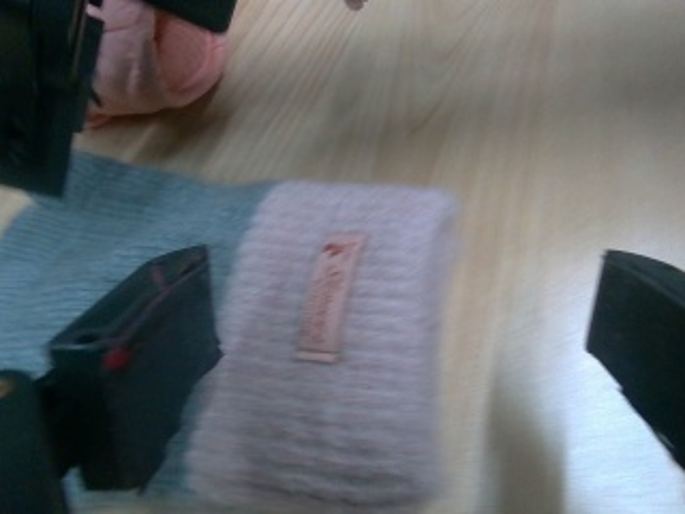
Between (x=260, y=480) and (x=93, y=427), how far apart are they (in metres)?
0.060

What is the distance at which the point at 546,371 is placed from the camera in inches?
4.95

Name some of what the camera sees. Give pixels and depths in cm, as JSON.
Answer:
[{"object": "pink cuff", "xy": [330, 354], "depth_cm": 12.1}]

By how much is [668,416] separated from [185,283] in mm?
84

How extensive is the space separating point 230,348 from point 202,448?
0.025 m

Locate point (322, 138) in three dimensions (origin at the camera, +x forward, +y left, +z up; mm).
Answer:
(189, 8, 48)

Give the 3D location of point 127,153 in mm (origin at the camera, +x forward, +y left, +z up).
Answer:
(203, 92, 45)

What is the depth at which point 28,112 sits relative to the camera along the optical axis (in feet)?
0.384

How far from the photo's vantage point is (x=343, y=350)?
12.1cm

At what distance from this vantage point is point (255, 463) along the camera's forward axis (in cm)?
11.5

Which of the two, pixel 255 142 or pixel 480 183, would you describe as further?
pixel 255 142

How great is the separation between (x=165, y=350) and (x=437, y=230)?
0.290ft

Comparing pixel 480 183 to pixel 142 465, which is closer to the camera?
pixel 142 465

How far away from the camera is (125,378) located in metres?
0.066

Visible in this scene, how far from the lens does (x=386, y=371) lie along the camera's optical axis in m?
0.117

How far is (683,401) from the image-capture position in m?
0.069

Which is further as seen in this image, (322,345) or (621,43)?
(621,43)

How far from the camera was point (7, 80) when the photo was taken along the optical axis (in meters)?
0.107
